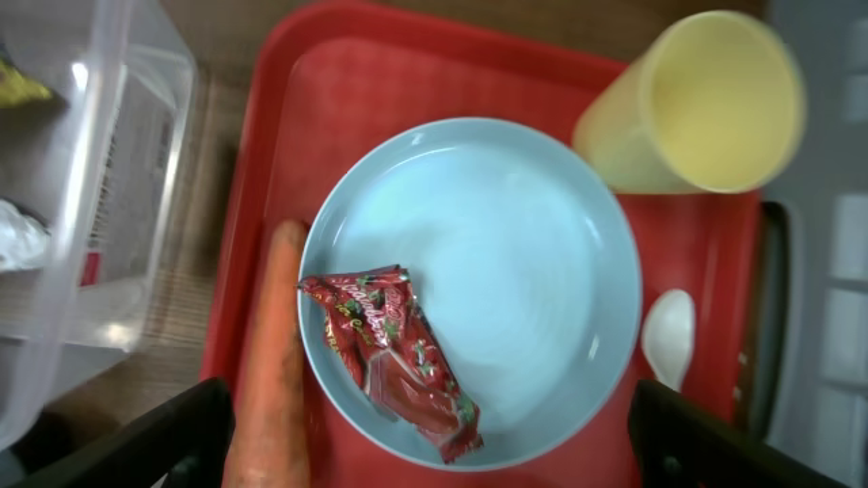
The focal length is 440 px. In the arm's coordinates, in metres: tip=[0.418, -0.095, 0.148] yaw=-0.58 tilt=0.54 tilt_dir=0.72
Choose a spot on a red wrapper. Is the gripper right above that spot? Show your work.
Red wrapper: at (395, 358)
Going straight down, the gripper lands at: (392, 327)
Error right in the picture ≈ 0.002 m
Error up in the picture ≈ -0.016 m
Picture right, in the arm's axes = (cos(yaw), sin(yaw)) = (cos(-0.58), sin(-0.58)) = (0.836, -0.548)
Picture up, in the arm's axes = (-sin(yaw), cos(yaw)) = (0.548, 0.836)
Move = error right · picture right + error up · picture up = 0.002 · (0.836, -0.548) + (-0.016) · (0.548, 0.836) = (-0.007, -0.014) m
New position = tip + move = (0.418, -0.095) + (-0.007, -0.014) = (0.411, -0.109) m
Length of the move = √((-0.007)² + (-0.014)²) = 0.016 m
Lined up (within 0.02 m)? 0.016 < 0.02, so yes
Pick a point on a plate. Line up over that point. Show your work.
Plate: at (529, 273)
Going straight down, the gripper lands at: (392, 327)
Error right in the picture ≈ 0.080 m
Error up in the picture ≈ 0.028 m
Picture right, in the arm's axes = (cos(yaw), sin(yaw)) = (cos(-0.58), sin(-0.58)) = (0.836, -0.548)
Picture up, in the arm's axes = (-sin(yaw), cos(yaw)) = (0.548, 0.836)
Move = error right · picture right + error up · picture up = 0.080 · (0.836, -0.548) + 0.028 · (0.548, 0.836) = (0.082, -0.020) m
New position = tip + move = (0.418, -0.095) + (0.082, -0.020) = (0.500, -0.115) m
Length of the move = √(0.082² + (-0.020)²) = 0.084 m
Lined up already (within 0.02 m)? 0.084 ≥ 0.02, so no
